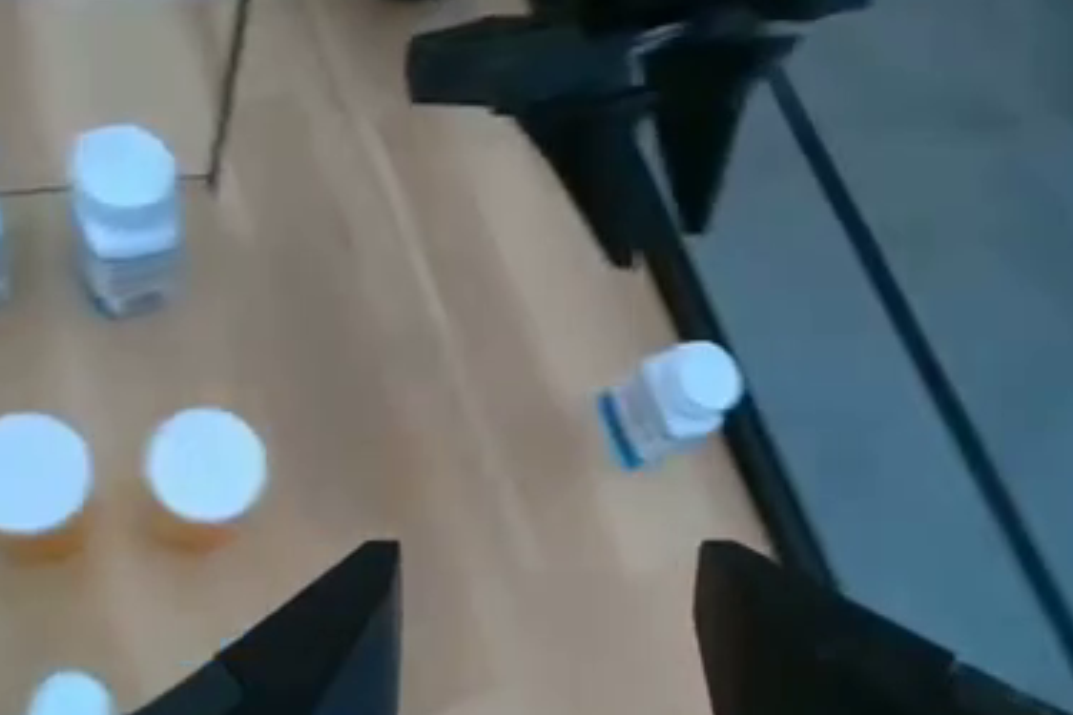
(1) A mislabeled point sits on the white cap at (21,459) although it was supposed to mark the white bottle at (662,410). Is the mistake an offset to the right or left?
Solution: left
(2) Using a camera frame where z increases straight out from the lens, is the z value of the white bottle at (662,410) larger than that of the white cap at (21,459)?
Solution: yes
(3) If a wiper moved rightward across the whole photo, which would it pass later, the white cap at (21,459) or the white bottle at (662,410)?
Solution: the white bottle
